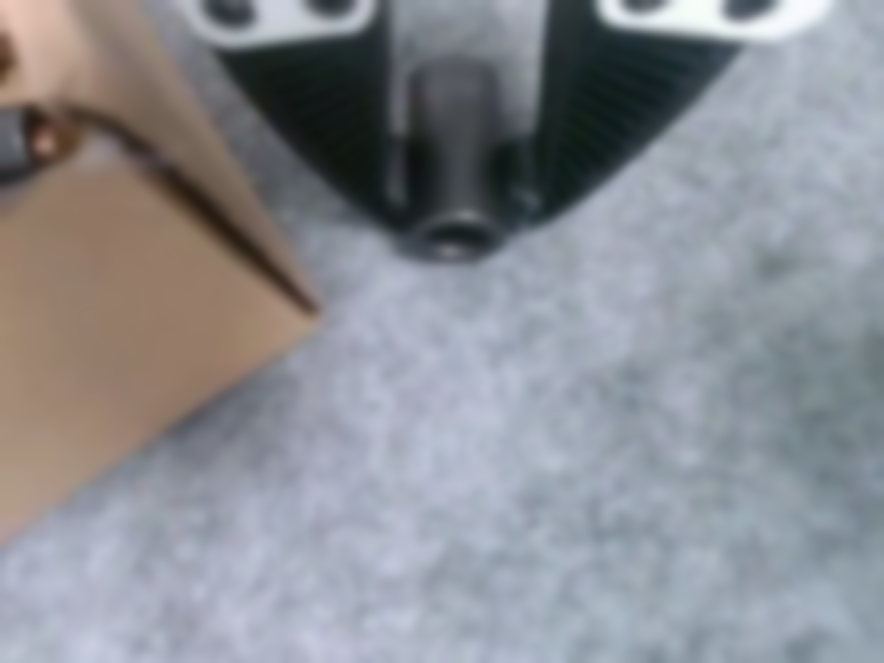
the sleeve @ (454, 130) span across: 2 cm.
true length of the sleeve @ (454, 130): 4 cm.
